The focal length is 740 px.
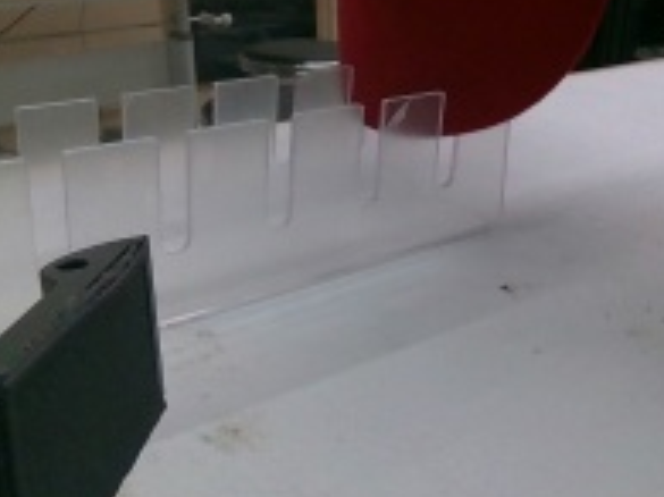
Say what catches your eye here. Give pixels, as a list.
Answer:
- clear acrylic slotted rack [76,202]

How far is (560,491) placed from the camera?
0.186m

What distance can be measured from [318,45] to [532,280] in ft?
5.680

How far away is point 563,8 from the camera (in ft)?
0.893

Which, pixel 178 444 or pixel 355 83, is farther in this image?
pixel 355 83

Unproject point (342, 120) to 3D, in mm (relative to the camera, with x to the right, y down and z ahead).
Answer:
(4, -46, 268)

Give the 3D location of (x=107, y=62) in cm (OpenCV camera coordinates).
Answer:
(-58.2, -48.4, 195.5)

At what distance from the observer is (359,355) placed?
0.244 meters

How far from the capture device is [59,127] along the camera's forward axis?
0.876 ft

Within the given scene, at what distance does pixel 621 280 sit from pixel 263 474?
0.560 feet

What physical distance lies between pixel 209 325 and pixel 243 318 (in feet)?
0.040

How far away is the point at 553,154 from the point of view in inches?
17.15

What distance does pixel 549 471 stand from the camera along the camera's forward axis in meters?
0.193

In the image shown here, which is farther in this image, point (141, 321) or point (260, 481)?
point (260, 481)

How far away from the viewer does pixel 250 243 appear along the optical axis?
267mm

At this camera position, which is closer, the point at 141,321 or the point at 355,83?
the point at 141,321

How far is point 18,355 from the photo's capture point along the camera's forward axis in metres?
0.072
